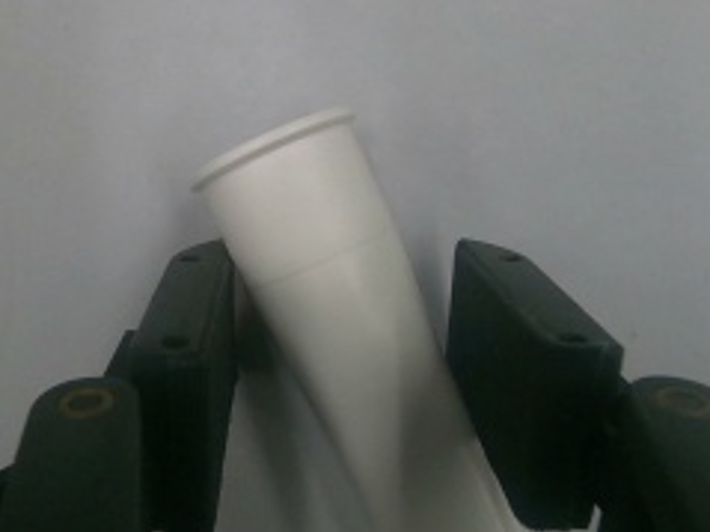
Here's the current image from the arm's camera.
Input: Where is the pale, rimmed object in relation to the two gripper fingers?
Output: It is between the two gripper fingers.
Input: Which is closer to the camera if you compare pixel x=298, y=280 and pixel x=660, y=328?
Output: pixel x=298, y=280
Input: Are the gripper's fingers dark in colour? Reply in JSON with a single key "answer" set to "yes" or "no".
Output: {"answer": "yes"}
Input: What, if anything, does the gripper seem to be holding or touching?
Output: The gripper seems to be touching a white, tube-like object with a rim at its end.
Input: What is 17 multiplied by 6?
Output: 17 multiplied by 6 is 102.
Input: What's the 3D distance pixel x=242, y=43 to the white tube at x=357, y=328, in cm?
Output: 5.7 cm
